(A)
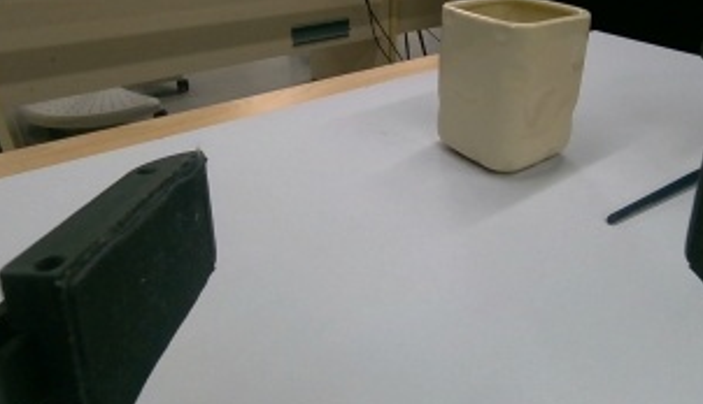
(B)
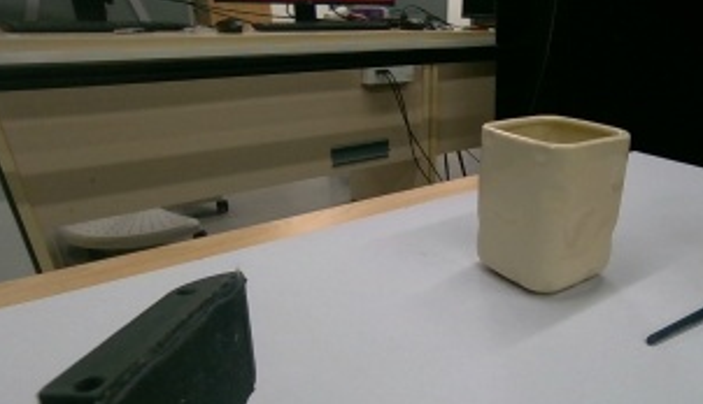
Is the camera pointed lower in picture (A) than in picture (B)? Yes.
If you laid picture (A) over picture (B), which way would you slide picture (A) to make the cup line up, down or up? Down.
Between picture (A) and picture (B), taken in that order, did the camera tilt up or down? Up.
